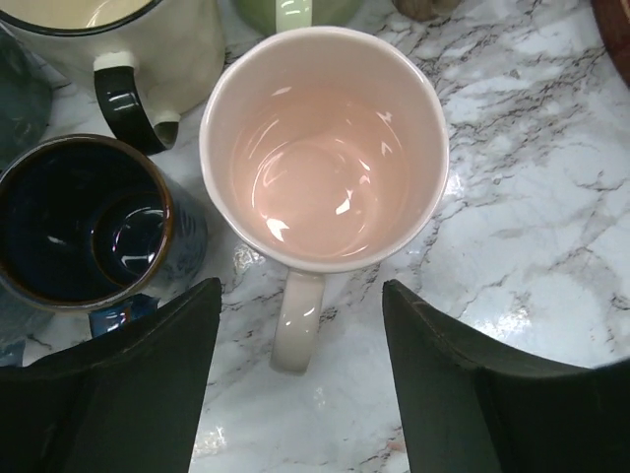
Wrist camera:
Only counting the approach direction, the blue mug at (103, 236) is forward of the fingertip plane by 4.6 cm.
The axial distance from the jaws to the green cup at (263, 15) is 13.4 cm.
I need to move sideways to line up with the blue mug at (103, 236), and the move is 10.3 cm to the left.
